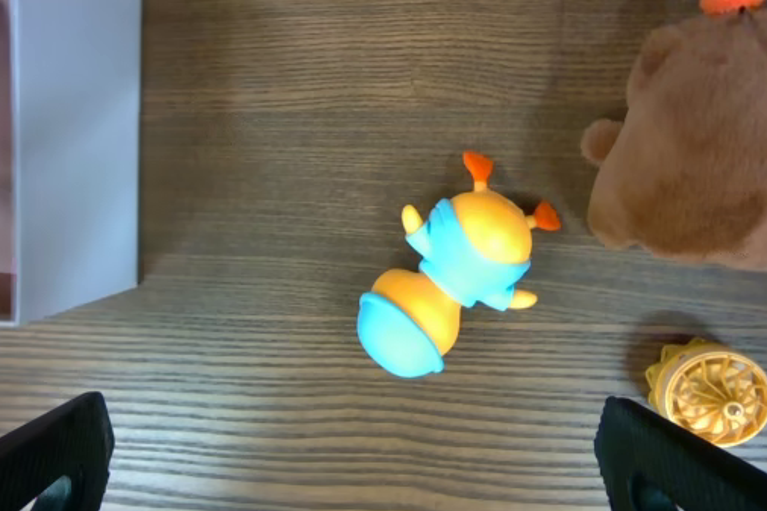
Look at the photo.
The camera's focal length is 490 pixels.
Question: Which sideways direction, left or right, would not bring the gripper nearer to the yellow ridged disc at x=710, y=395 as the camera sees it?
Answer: left

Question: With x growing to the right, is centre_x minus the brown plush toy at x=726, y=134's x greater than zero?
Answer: no

